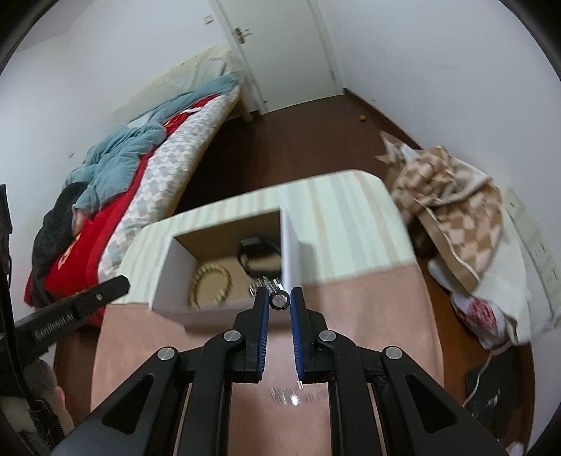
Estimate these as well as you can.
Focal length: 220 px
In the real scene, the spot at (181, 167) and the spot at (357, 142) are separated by 1066mm, point to point.
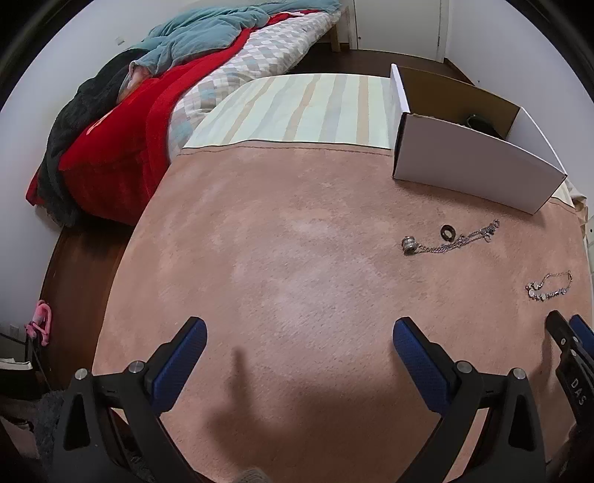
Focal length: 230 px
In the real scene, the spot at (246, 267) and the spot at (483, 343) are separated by 190mm, point to point.
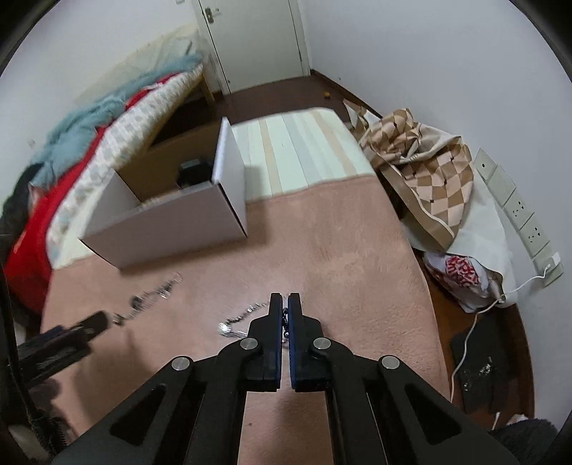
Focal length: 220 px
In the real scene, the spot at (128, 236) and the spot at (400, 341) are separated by 250mm, point to point.
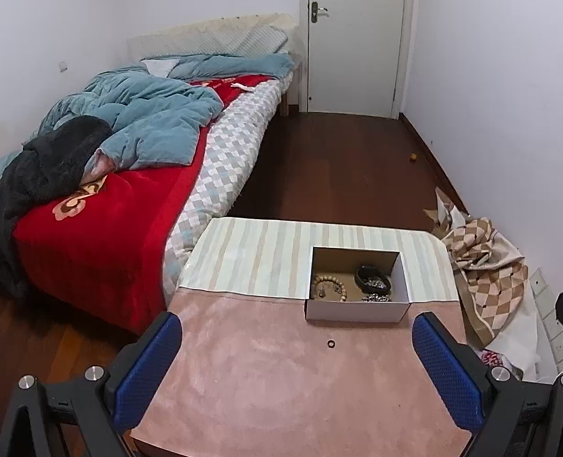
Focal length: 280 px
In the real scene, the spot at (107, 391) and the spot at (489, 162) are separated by 1460mm, point to point.
